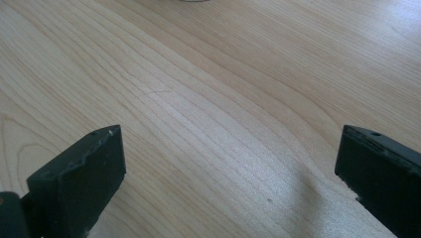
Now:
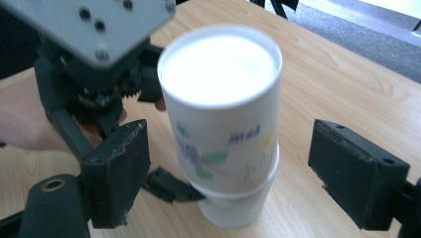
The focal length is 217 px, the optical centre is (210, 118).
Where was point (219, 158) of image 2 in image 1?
out of view
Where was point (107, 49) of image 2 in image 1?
out of view
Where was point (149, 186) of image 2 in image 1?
moved
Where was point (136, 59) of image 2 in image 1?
out of view
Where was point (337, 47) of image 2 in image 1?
out of view
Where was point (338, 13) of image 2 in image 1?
out of view
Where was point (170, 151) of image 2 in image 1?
out of view
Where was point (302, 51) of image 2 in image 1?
out of view
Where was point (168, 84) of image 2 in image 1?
out of view
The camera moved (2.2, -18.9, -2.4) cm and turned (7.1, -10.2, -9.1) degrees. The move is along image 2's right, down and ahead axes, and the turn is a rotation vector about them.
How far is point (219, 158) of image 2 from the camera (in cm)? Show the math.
In image 1: out of view, so can't triangulate
Depth ≈ 9.0 cm
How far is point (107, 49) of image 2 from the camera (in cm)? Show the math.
In image 1: out of view, so can't triangulate
Depth ≈ 8.0 cm
